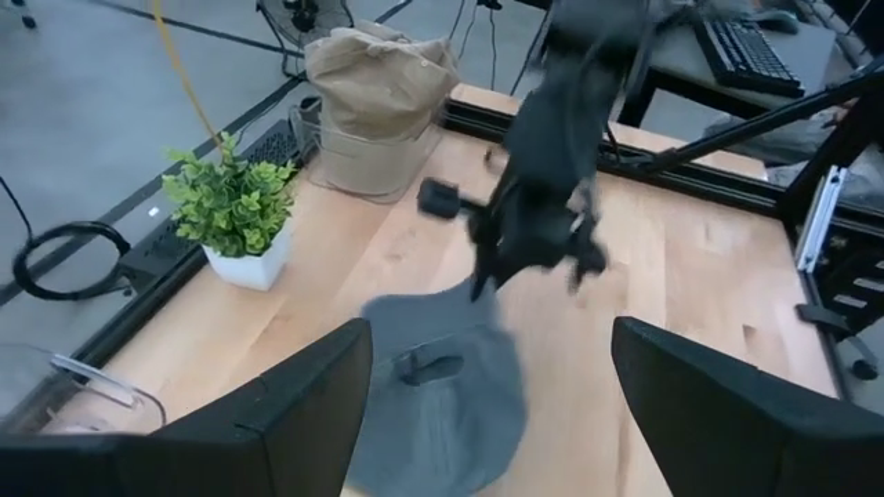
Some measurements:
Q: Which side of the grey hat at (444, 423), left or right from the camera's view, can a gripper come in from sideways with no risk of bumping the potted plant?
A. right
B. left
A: A
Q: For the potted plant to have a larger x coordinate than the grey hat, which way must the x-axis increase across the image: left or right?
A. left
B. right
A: A
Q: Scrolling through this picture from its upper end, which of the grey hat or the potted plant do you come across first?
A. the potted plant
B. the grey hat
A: A
